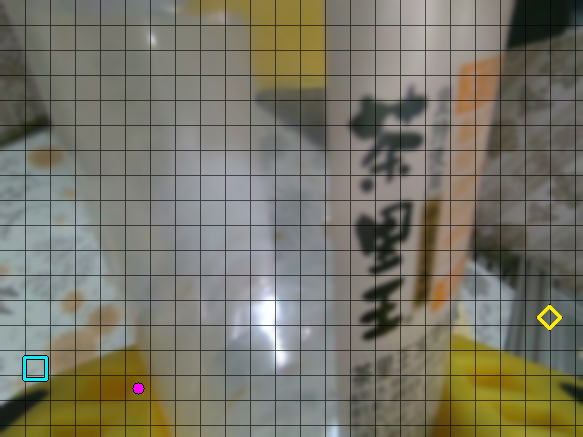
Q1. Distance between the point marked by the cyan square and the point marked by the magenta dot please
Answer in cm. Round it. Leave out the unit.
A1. 36

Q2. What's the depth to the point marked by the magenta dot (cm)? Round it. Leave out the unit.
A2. 7

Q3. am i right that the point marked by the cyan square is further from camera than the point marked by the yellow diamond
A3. no

